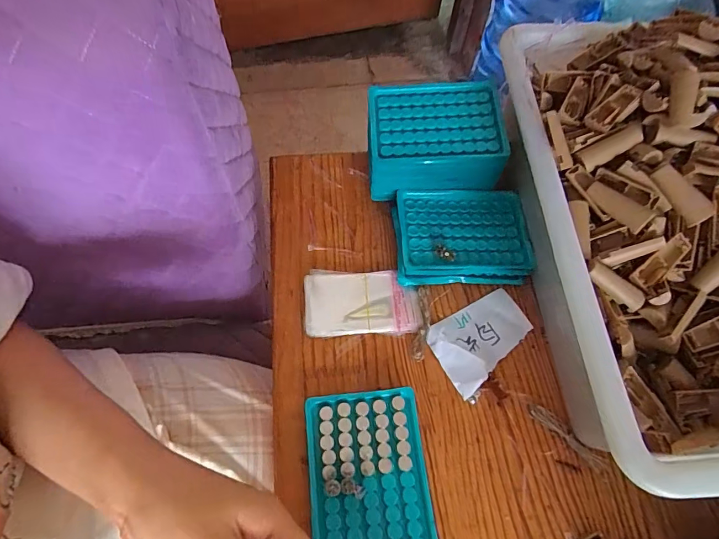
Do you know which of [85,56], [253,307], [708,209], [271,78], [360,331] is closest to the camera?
[85,56]

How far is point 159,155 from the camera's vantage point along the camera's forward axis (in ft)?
1.037

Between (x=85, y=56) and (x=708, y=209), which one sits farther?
(x=708, y=209)

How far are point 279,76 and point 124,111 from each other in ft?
3.549

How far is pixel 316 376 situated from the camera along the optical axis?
38.6cm

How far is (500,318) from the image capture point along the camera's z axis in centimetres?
41.5

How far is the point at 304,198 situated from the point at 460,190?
0.169 m

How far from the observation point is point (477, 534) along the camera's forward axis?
339 mm

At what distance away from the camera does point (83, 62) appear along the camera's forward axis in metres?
0.260

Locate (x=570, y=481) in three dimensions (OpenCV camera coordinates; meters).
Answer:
(0.175, 0.177, 0.353)

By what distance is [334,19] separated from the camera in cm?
133.9

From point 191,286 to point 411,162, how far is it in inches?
10.34

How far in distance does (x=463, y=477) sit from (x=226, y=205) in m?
0.315

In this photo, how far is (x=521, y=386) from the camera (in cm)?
38.5

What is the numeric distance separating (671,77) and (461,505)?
0.382m

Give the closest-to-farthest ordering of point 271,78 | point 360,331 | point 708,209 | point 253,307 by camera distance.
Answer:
1. point 708,209
2. point 360,331
3. point 253,307
4. point 271,78

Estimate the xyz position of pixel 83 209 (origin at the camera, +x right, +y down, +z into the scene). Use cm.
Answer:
(-22.4, -4.9, 34.3)

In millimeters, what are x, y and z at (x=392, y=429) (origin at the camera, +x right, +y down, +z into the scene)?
(28, 134, 356)

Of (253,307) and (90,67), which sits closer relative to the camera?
(90,67)

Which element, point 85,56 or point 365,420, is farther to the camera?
point 365,420

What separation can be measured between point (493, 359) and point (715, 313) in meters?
0.170

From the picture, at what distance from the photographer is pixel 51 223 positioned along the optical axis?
34.9cm

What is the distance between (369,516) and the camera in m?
0.333
